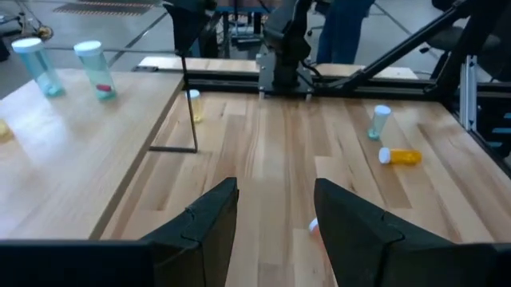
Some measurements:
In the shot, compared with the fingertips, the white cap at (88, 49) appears higher.
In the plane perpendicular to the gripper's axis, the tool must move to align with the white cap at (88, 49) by 0.186m left and 0.059m up.
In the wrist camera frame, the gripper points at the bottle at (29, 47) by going up.
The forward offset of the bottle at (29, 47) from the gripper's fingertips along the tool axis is 0.195m.
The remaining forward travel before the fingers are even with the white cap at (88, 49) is 0.186m.
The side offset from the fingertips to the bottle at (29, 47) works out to 0.254m left.
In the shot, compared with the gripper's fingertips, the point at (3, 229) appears lower.
